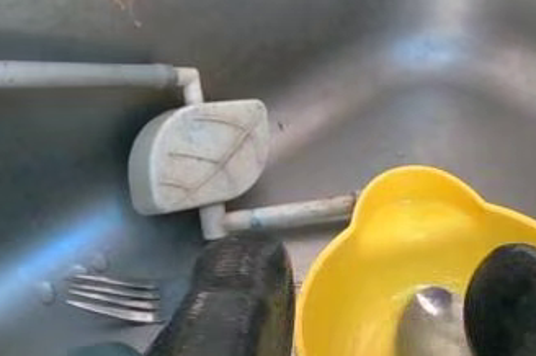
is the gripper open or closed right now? Looks open.
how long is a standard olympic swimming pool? 50 metres
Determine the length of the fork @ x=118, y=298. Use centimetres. 4.4
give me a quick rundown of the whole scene This looks like the inside of a metal sink with a few items in it. There's a pale leaf-shaped piece joined to white tubes, metal fork tines on the left, and a yellow bowl-like container on the right with something shiny inside. Two dark shapes, probably the gripper's fingers, come in from the bottom and right edges.
